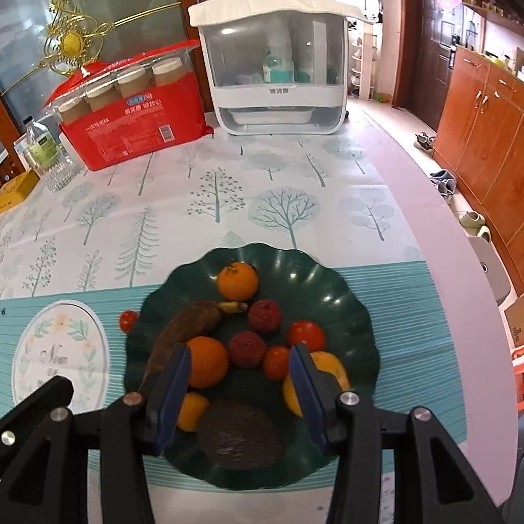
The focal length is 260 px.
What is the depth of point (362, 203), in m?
0.327
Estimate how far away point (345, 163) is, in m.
0.376
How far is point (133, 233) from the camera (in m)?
0.353
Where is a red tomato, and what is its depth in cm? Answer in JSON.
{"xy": [305, 331], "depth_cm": 21.8}
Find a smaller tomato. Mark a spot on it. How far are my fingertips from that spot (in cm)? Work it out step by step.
Where the fingertips would meet: pixel (241, 352), depth ≈ 12.9 cm
Smaller tomato: pixel (275, 365), depth ≈ 20.8 cm
Ahead = object depth - fingertip depth = 20.8 - 12.9 = 7.9 cm
Right of the fingertips ≈ 2.9 cm
Down from the fingertips ≈ 3.4 cm
Total distance = √(ahead² + right² + down²) = √(7.9² + 2.9² + 3.4²) = 9.1 cm
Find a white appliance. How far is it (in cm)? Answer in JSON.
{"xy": [300, 92], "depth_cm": 34.2}
